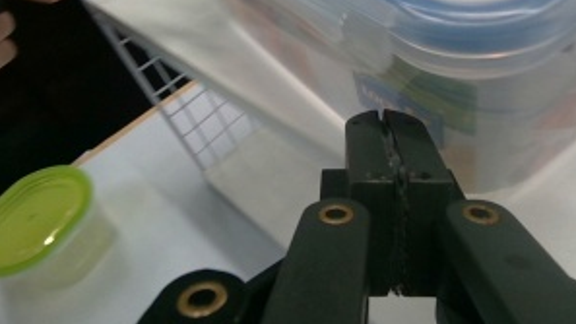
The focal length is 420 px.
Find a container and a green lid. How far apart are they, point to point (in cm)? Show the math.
Container: at (37, 239), depth: about 33.8 cm
Green lid: at (12, 235), depth: about 34.5 cm
Gap across the image: about 2.6 cm
Depth gap = 34.5 - 33.8 = 0.7 cm
Straight-line distance = sqrt(gap across the image^2 + depth gap^2) = sqrt(2.6^2 + 0.7^2) = 2.7 cm
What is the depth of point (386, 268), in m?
0.084
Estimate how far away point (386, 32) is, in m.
0.096
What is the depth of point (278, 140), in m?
0.420
